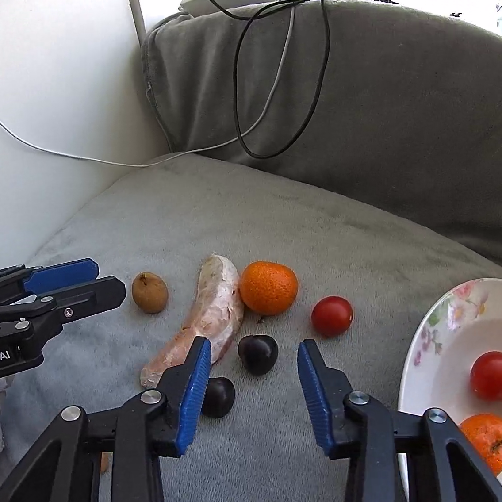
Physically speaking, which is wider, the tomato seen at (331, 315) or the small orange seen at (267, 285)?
The small orange
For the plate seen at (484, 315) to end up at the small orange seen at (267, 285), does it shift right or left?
Left
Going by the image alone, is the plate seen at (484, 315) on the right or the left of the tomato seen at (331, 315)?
Right
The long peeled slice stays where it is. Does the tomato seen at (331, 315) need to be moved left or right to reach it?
Left
